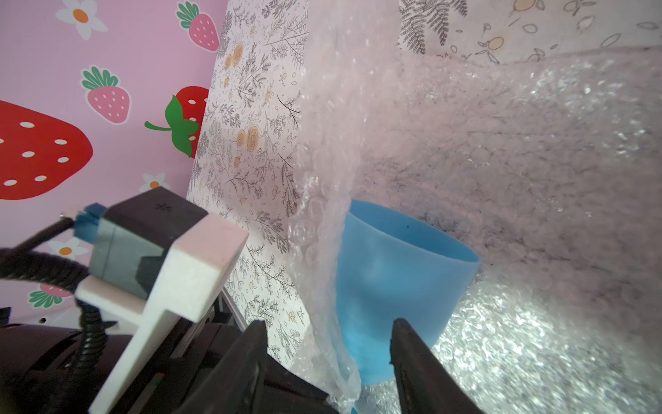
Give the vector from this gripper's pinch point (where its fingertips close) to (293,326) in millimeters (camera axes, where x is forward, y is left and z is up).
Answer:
(174, 39, -83)

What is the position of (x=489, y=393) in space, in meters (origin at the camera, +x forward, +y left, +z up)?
(0.144, -0.101, -0.110)

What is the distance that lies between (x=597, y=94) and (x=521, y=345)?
5.36 inches

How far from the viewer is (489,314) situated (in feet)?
0.483

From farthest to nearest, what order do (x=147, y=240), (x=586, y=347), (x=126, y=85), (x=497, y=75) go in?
(x=126, y=85) → (x=497, y=75) → (x=586, y=347) → (x=147, y=240)

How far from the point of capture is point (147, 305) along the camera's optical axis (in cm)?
9.0

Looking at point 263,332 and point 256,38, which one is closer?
point 263,332

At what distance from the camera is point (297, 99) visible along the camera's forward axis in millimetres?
302

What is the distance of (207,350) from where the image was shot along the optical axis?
0.125m

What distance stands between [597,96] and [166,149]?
0.703 meters

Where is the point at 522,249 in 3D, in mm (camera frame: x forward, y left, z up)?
(139, -117, -26)

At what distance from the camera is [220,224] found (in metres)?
0.106

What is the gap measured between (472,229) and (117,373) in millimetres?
201

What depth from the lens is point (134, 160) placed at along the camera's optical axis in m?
0.536

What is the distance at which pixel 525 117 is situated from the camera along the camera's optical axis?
0.470ft

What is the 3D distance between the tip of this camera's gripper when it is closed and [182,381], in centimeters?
7.8

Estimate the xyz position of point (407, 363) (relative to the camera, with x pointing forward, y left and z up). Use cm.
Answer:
(7.8, -2.7, -5.0)

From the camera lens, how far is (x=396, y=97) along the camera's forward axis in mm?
205

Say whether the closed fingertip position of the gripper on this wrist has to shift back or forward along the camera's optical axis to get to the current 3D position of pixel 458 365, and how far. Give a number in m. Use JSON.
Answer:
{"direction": "forward", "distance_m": 0.061}

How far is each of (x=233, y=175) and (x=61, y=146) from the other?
1.182 feet

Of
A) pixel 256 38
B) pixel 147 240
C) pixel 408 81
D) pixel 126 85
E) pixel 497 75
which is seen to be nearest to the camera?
pixel 147 240

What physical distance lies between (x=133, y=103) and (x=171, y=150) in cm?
11.5

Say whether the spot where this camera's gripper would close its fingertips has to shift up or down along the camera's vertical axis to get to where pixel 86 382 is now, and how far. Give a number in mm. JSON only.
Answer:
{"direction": "down", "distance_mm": 29}

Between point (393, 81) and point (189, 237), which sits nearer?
point (189, 237)

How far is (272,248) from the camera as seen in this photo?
31.1 centimetres

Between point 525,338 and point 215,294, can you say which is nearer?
point 215,294

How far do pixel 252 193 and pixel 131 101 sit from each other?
0.384 m
